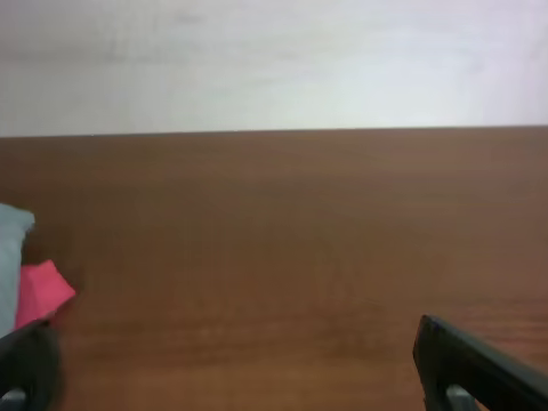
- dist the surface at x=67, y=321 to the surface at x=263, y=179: 11.4 in
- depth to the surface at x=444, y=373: 3.4 in
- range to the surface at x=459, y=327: 12.8 in
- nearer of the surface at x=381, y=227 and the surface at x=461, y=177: the surface at x=381, y=227
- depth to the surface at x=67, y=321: 11.7 in
